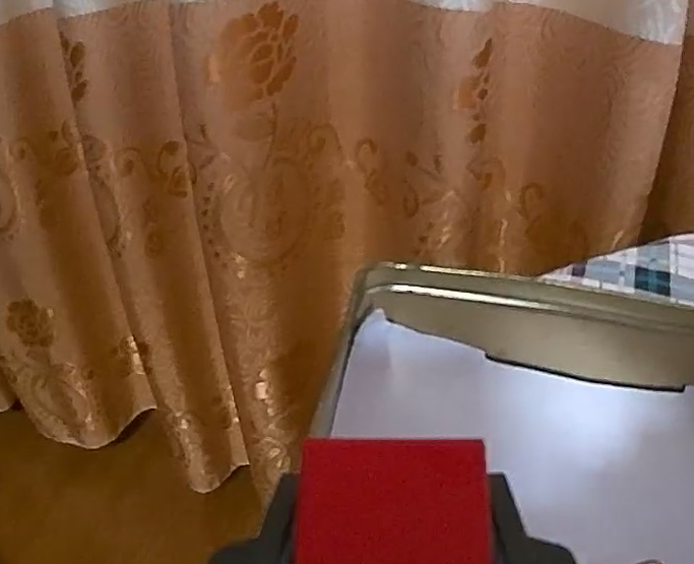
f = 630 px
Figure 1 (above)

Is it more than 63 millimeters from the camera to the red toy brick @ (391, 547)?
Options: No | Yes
Yes
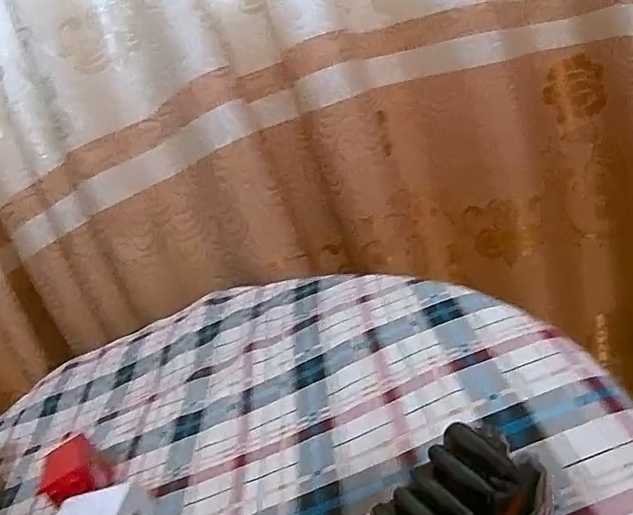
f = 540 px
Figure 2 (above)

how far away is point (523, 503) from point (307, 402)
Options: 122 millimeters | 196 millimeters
196 millimeters
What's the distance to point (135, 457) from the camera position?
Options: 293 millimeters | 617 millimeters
293 millimeters
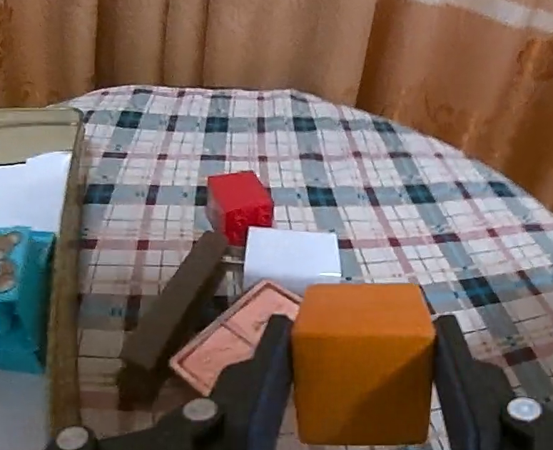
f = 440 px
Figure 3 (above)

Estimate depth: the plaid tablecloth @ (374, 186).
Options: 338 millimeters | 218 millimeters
338 millimeters
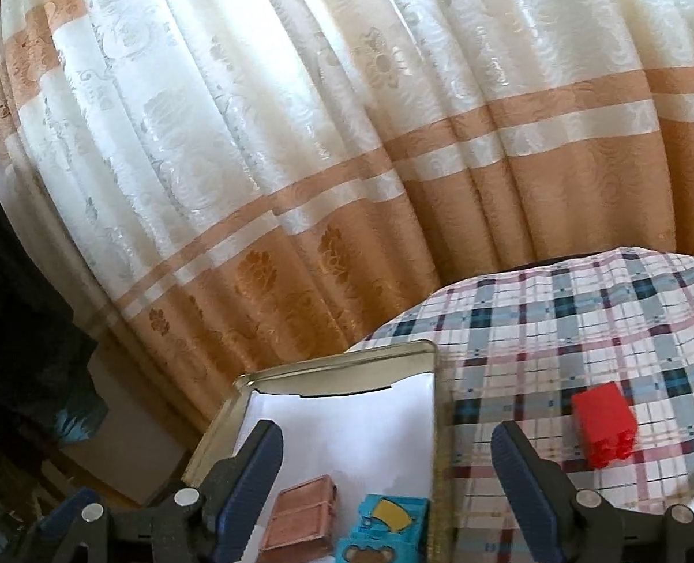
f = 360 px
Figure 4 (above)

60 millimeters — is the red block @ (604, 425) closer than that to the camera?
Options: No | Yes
No
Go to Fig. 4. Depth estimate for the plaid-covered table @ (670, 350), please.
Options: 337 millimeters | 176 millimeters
176 millimeters
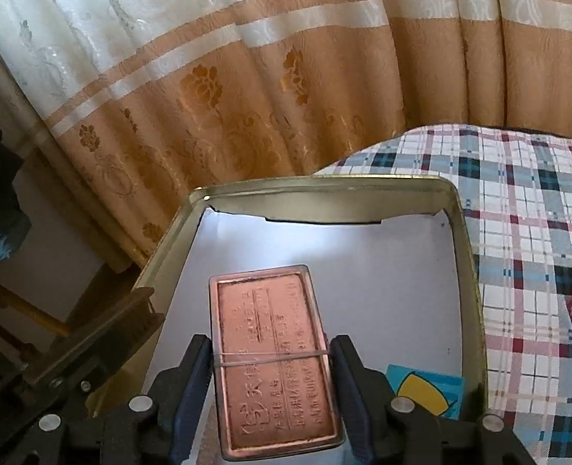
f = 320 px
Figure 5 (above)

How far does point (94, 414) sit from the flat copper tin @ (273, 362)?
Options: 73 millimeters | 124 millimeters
124 millimeters
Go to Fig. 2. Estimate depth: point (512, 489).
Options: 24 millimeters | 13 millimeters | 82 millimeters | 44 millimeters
82 millimeters
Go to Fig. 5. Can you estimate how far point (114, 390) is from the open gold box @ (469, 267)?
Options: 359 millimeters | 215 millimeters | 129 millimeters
215 millimeters
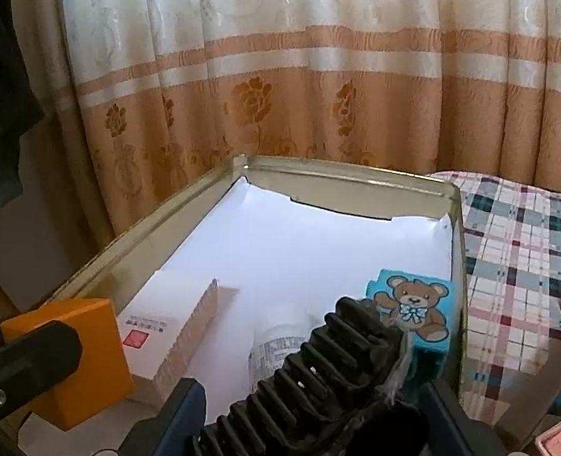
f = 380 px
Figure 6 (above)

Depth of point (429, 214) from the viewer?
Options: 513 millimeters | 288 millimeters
288 millimeters
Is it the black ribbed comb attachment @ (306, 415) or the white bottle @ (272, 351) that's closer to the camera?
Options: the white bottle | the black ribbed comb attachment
the black ribbed comb attachment
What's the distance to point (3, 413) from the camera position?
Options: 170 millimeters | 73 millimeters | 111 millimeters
73 millimeters
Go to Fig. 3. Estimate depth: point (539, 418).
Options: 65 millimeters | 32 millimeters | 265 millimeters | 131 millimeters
65 millimeters
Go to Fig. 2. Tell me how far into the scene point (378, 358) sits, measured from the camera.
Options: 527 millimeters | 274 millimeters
274 millimeters
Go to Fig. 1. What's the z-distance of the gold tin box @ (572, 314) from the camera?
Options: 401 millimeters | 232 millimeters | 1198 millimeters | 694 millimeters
232 millimeters
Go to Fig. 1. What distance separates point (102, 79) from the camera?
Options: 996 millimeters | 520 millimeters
520 millimeters
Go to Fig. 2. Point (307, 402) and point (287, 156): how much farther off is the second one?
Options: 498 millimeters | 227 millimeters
227 millimeters
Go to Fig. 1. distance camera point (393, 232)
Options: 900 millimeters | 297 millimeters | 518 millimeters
518 millimeters
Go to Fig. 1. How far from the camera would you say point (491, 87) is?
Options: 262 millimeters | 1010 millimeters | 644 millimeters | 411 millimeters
411 millimeters
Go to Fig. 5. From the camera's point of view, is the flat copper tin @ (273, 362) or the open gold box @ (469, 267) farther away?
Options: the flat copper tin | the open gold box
the open gold box
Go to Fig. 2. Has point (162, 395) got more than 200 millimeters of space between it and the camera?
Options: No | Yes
Yes
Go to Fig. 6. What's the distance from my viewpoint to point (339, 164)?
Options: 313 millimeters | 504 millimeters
313 millimeters
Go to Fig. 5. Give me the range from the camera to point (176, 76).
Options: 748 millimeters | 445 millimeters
445 millimeters
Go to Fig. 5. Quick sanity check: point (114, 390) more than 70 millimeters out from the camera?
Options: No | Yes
Yes
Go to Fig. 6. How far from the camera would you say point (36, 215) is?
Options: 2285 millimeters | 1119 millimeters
1119 millimeters
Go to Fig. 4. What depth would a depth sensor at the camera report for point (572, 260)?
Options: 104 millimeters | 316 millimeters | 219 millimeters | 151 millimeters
316 millimeters
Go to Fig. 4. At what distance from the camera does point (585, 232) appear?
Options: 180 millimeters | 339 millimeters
339 millimeters
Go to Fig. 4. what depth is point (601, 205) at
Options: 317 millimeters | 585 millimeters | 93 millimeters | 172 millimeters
317 millimeters
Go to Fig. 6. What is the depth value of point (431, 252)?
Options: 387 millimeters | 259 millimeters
259 millimeters
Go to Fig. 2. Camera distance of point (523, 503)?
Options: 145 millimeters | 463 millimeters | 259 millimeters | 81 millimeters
81 millimeters
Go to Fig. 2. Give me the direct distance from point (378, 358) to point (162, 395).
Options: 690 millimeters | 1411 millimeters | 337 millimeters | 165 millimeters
165 millimeters
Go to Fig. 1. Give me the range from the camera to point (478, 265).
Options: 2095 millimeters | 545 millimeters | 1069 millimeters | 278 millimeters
545 millimeters
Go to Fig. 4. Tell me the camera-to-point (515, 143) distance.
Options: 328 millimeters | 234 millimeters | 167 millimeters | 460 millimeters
328 millimeters
